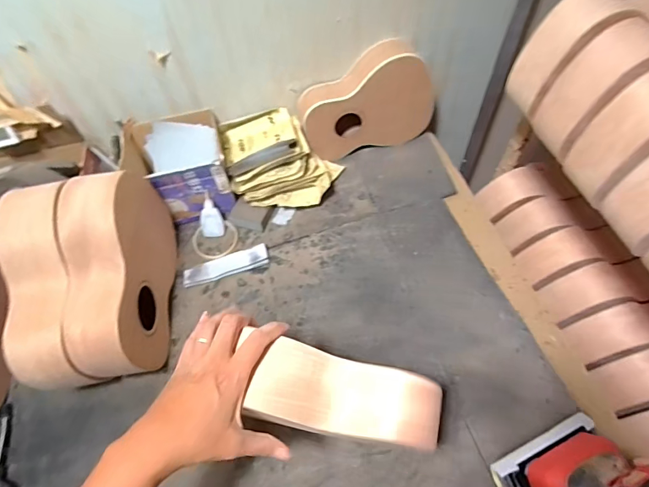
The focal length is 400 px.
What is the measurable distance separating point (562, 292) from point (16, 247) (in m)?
0.845

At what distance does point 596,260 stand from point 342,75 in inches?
22.56

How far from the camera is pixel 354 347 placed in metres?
0.657

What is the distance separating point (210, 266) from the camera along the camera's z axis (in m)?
0.735

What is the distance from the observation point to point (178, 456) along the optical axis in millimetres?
333

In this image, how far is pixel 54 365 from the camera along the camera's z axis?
51.5cm

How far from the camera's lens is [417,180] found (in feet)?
2.654

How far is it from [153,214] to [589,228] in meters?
0.797

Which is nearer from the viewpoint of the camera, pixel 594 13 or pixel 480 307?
pixel 594 13

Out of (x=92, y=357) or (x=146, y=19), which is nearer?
(x=92, y=357)

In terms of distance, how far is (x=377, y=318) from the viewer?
68.2 cm

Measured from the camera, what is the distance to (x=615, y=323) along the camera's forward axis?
0.642 m

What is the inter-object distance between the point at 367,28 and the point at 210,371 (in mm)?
642

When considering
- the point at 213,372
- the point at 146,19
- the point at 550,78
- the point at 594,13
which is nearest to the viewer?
the point at 213,372

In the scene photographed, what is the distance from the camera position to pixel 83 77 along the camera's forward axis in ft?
2.140

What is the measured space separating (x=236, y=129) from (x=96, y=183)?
341 millimetres

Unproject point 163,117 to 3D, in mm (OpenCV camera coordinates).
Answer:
(-308, -241, 763)

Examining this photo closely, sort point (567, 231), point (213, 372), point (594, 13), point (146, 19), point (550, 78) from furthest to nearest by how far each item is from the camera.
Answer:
point (567, 231) > point (146, 19) > point (550, 78) > point (594, 13) > point (213, 372)

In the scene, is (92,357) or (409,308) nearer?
(92,357)

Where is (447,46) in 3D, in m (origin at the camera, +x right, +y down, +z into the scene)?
(0.247, -0.395, 0.802)

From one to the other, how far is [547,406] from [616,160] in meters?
0.353

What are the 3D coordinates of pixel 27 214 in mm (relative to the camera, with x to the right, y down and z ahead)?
(-397, -39, 535)

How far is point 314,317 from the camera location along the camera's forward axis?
2.206 feet
